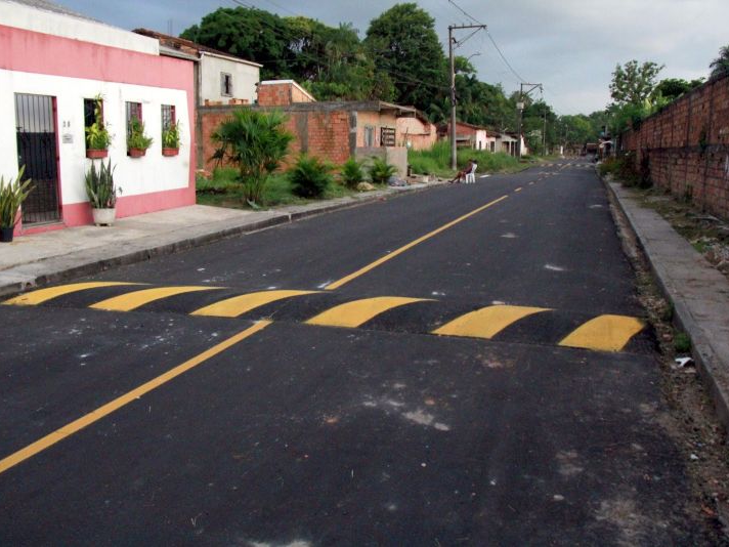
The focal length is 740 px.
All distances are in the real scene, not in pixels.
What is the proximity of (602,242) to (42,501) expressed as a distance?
11585 millimetres

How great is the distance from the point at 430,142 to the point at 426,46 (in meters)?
18.7

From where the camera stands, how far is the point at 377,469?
13.7 feet

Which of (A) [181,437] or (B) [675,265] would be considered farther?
(B) [675,265]

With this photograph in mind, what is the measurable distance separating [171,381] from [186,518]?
2.17m

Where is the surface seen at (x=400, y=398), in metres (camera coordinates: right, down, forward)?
(0.26, 0.90, 5.32)

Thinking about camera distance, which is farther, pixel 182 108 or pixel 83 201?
pixel 182 108

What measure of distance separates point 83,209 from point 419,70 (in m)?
59.9

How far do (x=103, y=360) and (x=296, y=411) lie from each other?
6.85ft

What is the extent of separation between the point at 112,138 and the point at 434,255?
7427 millimetres

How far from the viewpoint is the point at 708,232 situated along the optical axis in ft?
43.2

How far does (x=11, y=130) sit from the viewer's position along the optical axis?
12404 mm

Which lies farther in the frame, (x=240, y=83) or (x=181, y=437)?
(x=240, y=83)

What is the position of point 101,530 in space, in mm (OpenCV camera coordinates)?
(-1254, 1225, 3527)

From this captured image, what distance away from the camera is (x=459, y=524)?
3.61 metres

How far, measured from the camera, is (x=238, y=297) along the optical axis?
853cm

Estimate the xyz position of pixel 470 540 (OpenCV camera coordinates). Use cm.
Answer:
(50, 125, 348)

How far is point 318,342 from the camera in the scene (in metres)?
6.73

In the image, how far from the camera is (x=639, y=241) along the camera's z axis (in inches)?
514

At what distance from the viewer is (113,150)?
15.0m

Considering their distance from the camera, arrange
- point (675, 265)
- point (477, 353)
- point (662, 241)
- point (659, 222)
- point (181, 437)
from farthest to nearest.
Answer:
point (659, 222) > point (662, 241) > point (675, 265) > point (477, 353) > point (181, 437)

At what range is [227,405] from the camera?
17.0 feet

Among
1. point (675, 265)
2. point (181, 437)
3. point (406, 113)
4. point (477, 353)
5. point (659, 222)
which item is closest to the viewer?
point (181, 437)
